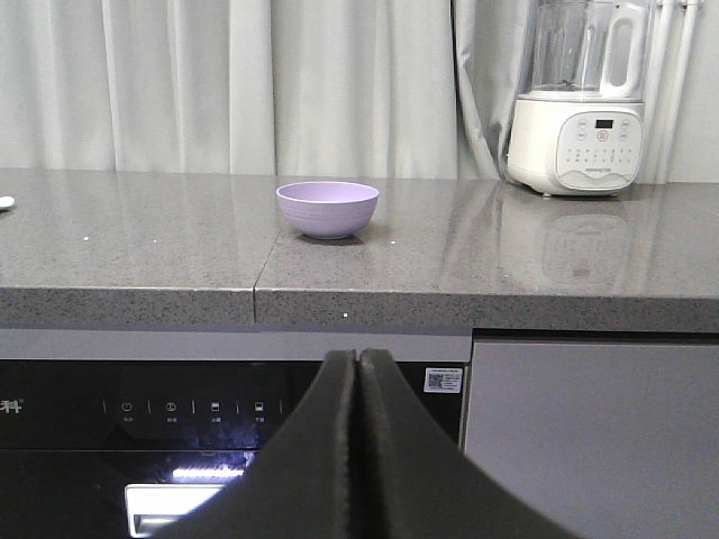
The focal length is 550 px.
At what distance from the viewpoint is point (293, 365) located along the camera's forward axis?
1.992 ft

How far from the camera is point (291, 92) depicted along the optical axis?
1143mm

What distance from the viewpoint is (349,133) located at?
3.800 ft

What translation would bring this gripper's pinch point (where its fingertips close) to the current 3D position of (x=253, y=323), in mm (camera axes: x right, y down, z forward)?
(-108, 43, 448)

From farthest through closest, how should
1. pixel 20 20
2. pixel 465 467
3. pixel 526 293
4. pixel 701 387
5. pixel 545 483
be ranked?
pixel 20 20 → pixel 545 483 → pixel 701 387 → pixel 526 293 → pixel 465 467

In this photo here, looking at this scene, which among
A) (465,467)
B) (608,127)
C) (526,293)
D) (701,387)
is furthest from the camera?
(608,127)

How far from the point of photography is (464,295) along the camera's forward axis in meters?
0.564

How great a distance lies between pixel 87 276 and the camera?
22.95 inches

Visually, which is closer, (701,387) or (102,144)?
(701,387)

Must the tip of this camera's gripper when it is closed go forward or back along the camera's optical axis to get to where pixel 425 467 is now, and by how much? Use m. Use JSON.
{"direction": "back", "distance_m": 0.045}

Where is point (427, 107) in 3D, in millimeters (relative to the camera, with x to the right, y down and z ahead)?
(137, -294, 1144)

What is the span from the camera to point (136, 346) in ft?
1.937

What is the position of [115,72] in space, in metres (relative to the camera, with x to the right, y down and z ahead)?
(-0.478, -0.351, 1.104)

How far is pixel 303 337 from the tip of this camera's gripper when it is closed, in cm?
47.9

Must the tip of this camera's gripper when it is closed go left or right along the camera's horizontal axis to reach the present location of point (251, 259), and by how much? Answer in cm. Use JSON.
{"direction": "left", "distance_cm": 12.5}

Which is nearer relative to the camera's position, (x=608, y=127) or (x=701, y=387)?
(x=701, y=387)

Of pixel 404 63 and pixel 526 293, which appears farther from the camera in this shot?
pixel 404 63

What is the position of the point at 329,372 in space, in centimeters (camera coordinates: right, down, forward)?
(-0.6, 2.3, 10.5)

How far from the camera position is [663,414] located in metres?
0.625

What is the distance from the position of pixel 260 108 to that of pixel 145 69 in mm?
236

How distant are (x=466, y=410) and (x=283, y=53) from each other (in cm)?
80.4

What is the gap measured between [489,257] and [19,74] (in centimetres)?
100.9

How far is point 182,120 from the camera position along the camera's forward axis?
1137 millimetres

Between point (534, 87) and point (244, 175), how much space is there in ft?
1.984

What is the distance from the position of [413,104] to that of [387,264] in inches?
23.78

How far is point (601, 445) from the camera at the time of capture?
638 mm

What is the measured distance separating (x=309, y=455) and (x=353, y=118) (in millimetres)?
1114
